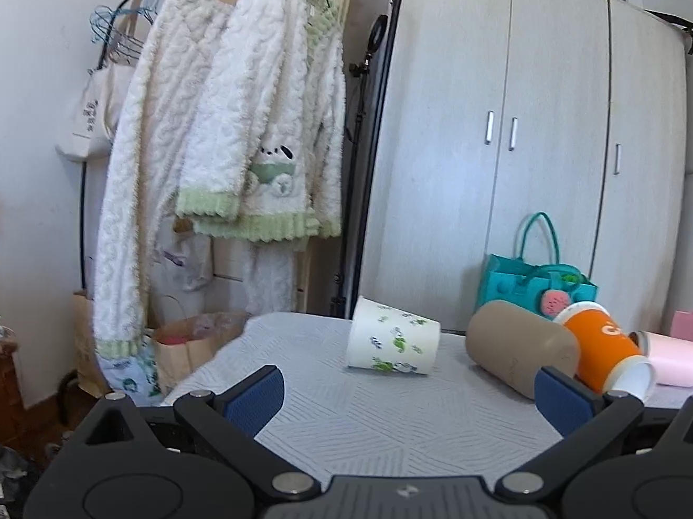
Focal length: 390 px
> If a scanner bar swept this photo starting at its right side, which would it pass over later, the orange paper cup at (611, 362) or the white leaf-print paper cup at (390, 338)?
the white leaf-print paper cup
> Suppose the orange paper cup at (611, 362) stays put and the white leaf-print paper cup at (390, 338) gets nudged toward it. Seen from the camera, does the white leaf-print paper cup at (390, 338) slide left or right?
right
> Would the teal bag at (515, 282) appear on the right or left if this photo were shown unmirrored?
right
